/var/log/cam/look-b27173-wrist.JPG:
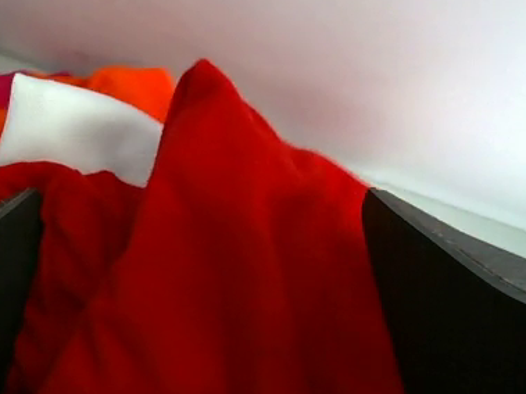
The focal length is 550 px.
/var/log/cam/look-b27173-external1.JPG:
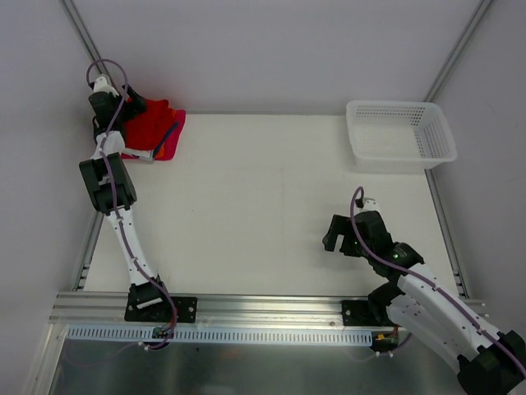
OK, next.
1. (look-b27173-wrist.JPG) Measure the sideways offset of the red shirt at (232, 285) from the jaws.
Right by 7 millimetres.
